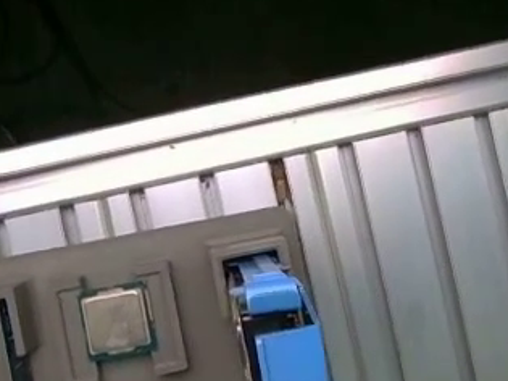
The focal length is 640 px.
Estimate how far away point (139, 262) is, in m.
0.34
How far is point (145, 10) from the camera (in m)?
1.19
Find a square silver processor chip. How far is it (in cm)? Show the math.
Pixel: (115, 315)
Endpoints: (111, 289), (122, 354)
Size in the image = √((122 - 111)² + (354 - 289)²) = 66 px
True size ≈ 3.5 cm
Depth = focal length · true size / size in the image = 640 · 3.5 / 66 = 33.9 cm
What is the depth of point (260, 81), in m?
1.19
